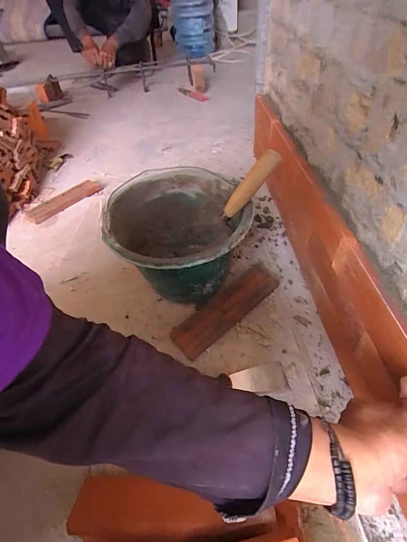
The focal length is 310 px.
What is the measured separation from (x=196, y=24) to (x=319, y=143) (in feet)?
5.394

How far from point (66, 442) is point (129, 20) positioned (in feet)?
5.526

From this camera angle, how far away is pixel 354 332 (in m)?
0.470

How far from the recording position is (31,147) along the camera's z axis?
102.4 cm

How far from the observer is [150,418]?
229 mm

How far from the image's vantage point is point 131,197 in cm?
62.0

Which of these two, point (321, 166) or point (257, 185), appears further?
point (321, 166)

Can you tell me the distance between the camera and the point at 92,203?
90.3 cm

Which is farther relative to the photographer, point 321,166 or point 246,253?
point 246,253

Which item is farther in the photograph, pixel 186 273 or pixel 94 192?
pixel 94 192

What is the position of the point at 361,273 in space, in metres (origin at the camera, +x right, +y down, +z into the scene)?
(0.207, 0.003, 0.405)

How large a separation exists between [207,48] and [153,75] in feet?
1.444

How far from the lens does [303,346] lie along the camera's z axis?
1.800 ft

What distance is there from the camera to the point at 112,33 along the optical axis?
1.484 metres

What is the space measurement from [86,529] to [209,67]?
164.4 cm

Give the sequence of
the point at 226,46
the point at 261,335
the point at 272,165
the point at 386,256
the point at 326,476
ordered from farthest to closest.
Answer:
1. the point at 226,46
2. the point at 261,335
3. the point at 272,165
4. the point at 386,256
5. the point at 326,476

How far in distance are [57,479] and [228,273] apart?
44.0 centimetres

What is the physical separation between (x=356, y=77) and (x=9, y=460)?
0.722 meters

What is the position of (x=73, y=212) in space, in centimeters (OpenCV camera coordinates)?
(-36.9, -16.5, 87.8)

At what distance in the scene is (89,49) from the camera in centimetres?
151.0

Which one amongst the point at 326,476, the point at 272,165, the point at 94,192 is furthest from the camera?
the point at 94,192

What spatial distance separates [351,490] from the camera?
8.73 inches

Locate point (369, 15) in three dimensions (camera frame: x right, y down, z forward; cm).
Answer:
(22.3, -34.5, 41.7)
